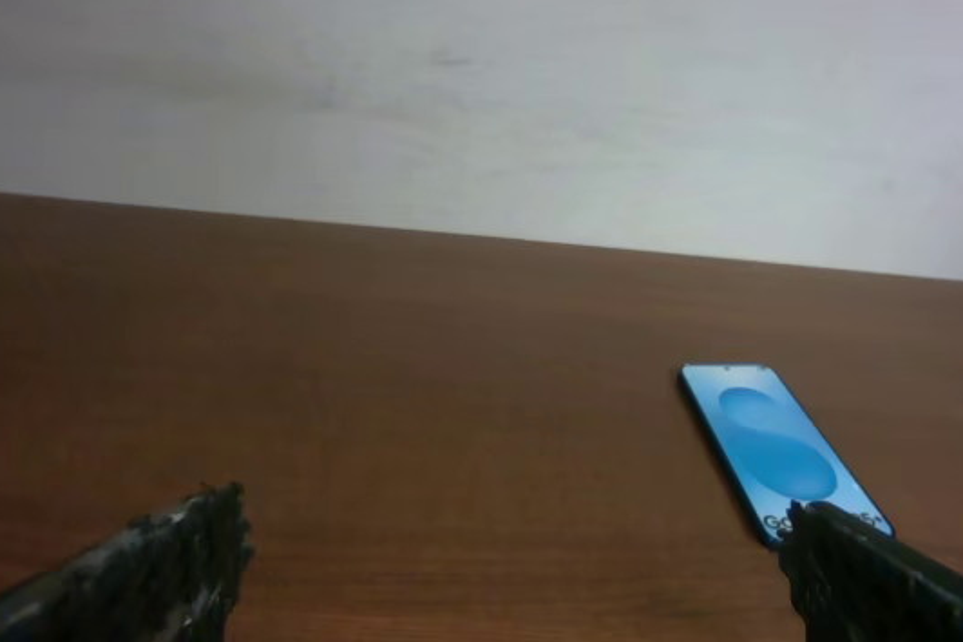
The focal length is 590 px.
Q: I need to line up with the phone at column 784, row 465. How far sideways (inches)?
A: right by 6.1 inches
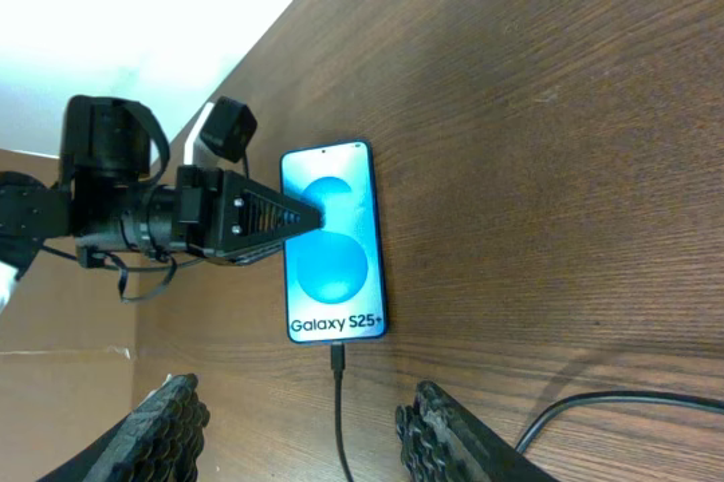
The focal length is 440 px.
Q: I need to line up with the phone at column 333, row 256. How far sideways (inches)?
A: right by 0.7 inches
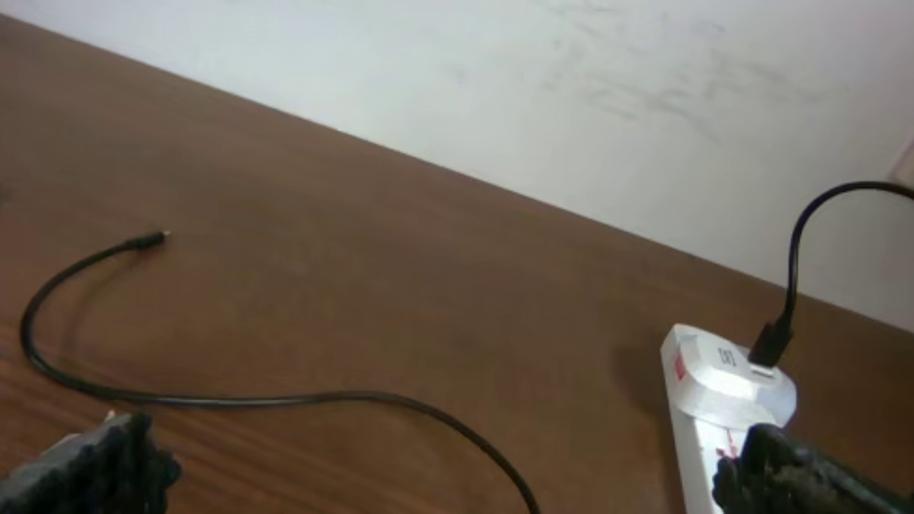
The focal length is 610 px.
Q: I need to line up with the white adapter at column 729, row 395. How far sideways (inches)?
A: right by 6.2 inches
